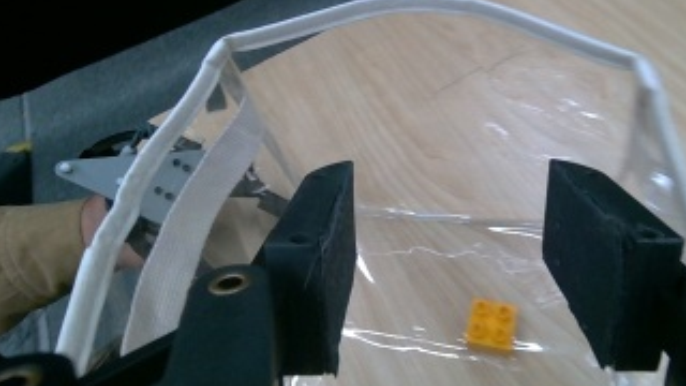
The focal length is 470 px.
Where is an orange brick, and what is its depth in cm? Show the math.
Position in the image: (489, 322)
Opposite edges: (490, 301), (490, 350)
Apparent size = 350 − 301 = 49 px
Actual size ≈ 3.2 cm
Distance from the camera = focal length × actual size / apparent size = 470 × 3.2 / 49 = 30.7 cm
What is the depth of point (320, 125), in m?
0.460
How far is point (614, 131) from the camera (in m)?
0.413
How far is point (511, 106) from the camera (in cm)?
44.1
